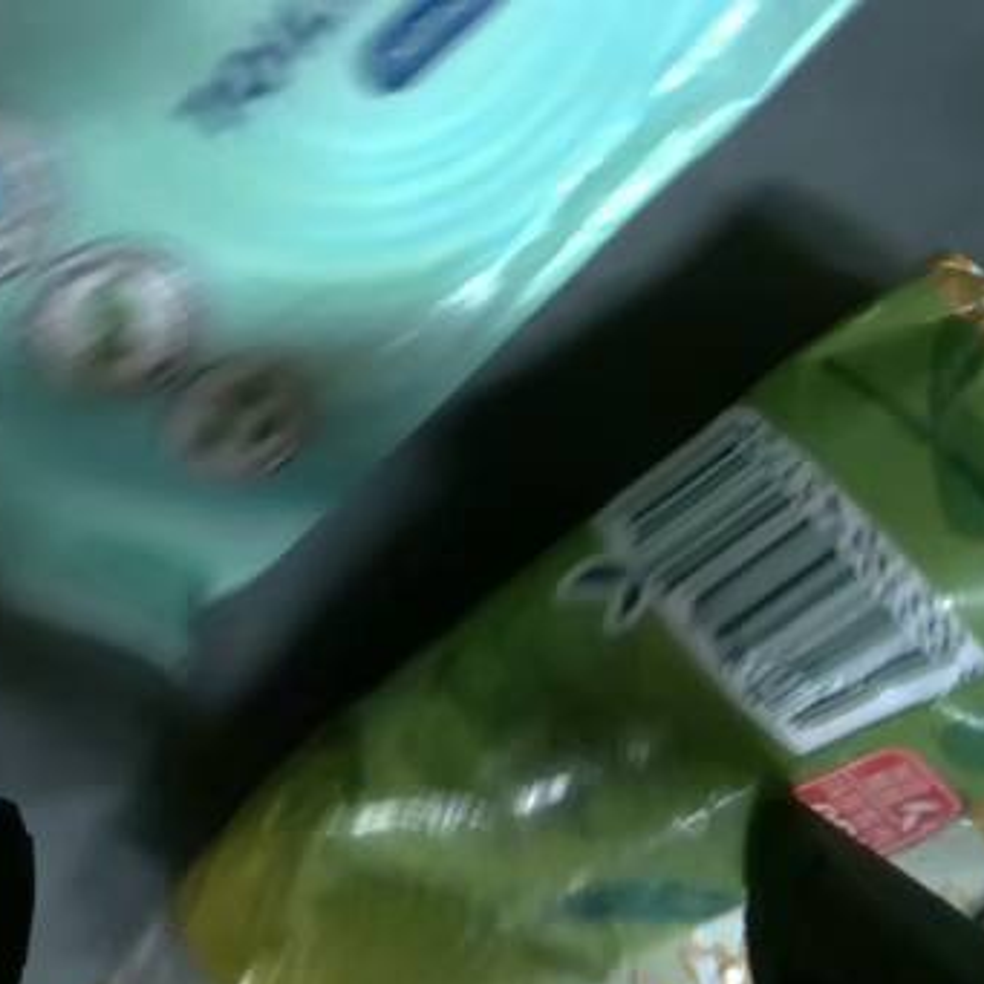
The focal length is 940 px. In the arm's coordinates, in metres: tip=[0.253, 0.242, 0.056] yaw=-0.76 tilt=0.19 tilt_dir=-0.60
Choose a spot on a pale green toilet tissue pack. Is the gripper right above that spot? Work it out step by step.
Pale green toilet tissue pack: at (356, 163)
Where the gripper would land: (366, 851)
Error right in the image ~ 0.004 m
Error up in the image ~ 0.064 m
Image right, in the arm's axes = (cos(yaw), sin(yaw)) = (cos(-0.76), sin(-0.76)) = (0.725, -0.689)
Image up, in the arm's axes = (-sin(yaw), cos(yaw)) = (0.689, 0.725)
Move = error right * image right + error up * image up = 0.004 * (0.725, -0.689) + 0.064 * (0.689, 0.725) = (0.047, 0.044) m
Target = tip + move = (0.253, 0.242) + (0.047, 0.044) = (0.300, 0.286) m
Distance to move = sqrt(0.047**2 + 0.044**2) = 0.064 m
Lined up (within 0.02 m)? 0.064 >= 0.02, so no
